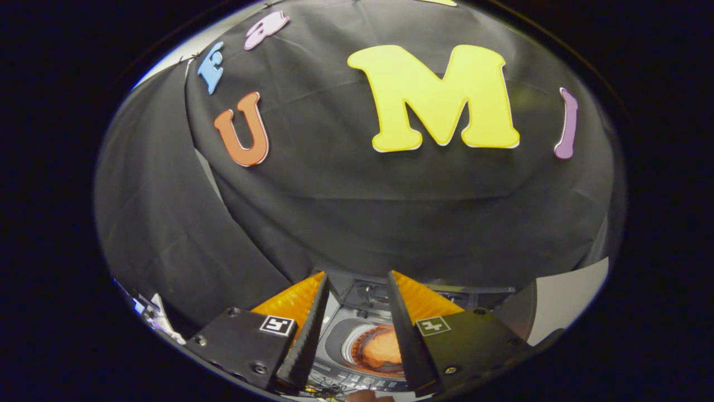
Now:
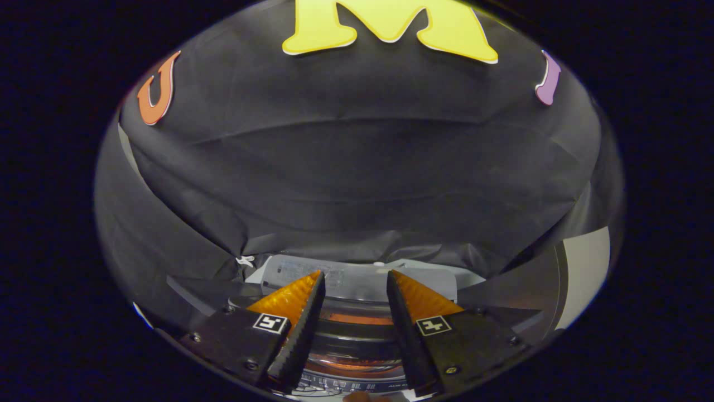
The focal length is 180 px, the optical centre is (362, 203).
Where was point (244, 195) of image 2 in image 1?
[321, 241]
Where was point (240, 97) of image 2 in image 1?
[334, 173]
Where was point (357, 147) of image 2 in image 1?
[419, 217]
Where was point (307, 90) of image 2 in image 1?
[387, 178]
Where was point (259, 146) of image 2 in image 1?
[346, 209]
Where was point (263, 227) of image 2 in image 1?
[326, 265]
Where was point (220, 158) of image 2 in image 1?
[308, 211]
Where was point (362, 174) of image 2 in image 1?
[421, 236]
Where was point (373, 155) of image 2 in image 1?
[430, 223]
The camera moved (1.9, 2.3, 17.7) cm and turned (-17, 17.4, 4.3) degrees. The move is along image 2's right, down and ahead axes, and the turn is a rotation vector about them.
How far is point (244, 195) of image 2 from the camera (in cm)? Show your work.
Match in image 1: (321, 241)
Lens distortion: too large to triangulate
Estimated depth ≈ 54.9 cm
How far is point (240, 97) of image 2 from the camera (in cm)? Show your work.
Match in image 1: (334, 173)
Lens distortion: too large to triangulate
Estimated depth ≈ 23.9 cm
